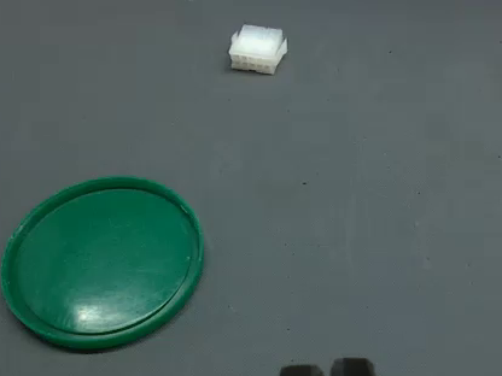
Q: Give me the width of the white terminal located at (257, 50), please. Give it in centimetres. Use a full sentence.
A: Measured across, the white terminal located at (257, 50) comes to 3.0 centimetres.
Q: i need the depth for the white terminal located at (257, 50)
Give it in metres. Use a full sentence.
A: From the lens, the white terminal located at (257, 50) is about 0.401 metres away.
